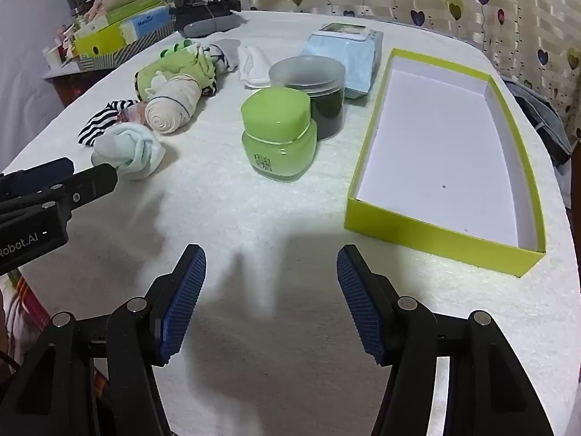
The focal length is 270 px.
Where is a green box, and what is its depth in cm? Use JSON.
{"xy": [431, 161], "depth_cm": 21.1}
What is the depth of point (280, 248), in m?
0.178
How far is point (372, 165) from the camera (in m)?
0.216
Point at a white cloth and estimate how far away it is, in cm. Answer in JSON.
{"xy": [129, 147], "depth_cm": 21.5}
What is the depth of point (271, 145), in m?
0.193
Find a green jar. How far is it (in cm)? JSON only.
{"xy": [279, 139], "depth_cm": 18.7}
